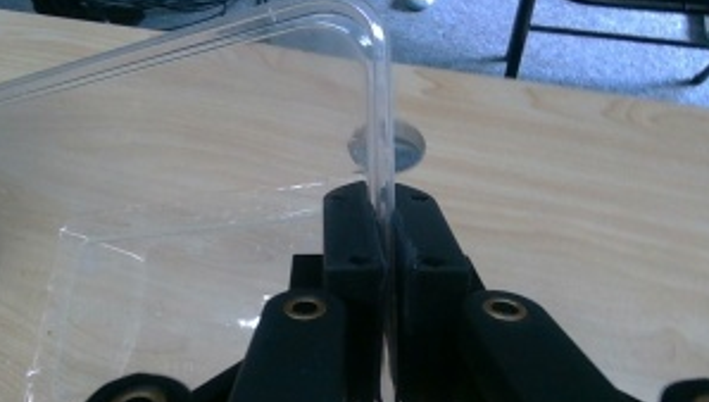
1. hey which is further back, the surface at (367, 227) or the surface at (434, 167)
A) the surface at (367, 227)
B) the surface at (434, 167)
B
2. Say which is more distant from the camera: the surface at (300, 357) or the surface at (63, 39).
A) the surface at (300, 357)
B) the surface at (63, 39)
B
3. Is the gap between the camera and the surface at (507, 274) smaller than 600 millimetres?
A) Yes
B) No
A
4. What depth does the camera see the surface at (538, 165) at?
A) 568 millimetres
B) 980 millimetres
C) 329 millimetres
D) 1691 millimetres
C
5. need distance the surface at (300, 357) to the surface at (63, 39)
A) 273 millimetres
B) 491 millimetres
B
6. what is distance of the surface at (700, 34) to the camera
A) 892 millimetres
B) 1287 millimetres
B
